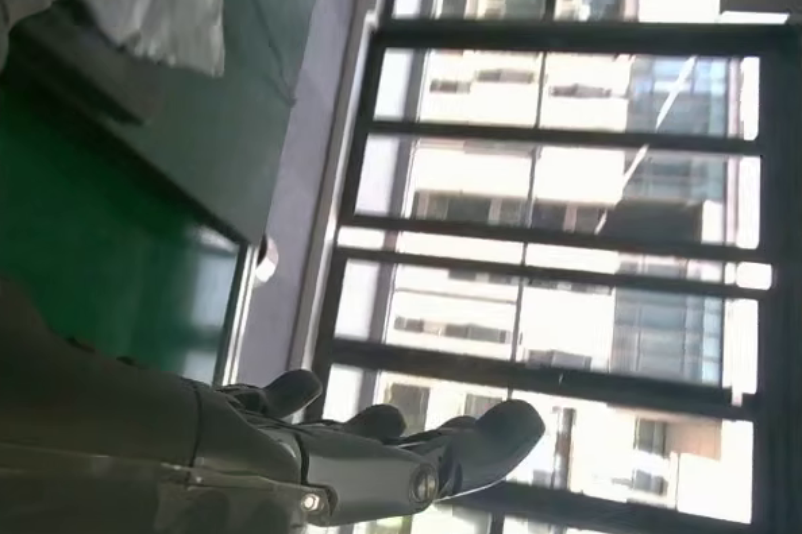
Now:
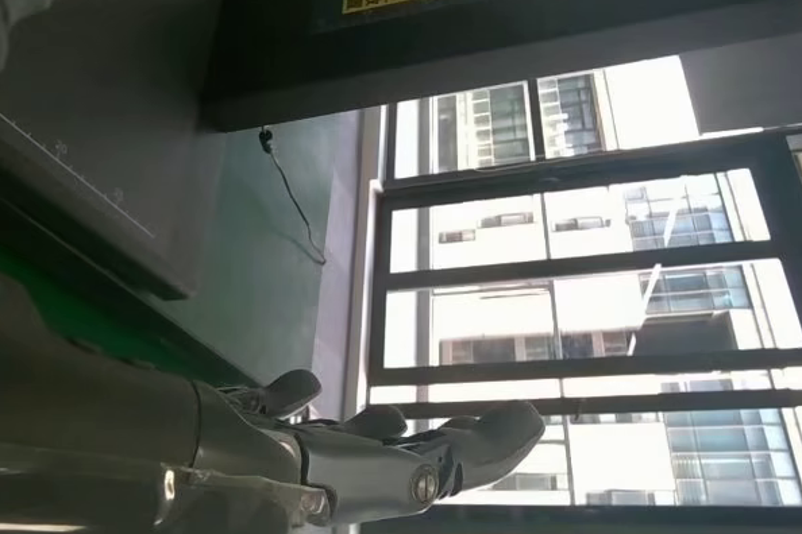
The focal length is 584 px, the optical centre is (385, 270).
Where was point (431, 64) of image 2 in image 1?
out of view
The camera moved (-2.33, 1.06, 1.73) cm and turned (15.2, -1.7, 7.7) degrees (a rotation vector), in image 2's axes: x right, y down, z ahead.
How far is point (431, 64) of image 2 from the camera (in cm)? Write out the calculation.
In image 1: out of view, so can't triangulate
Depth by eye ≈ 37.0 cm
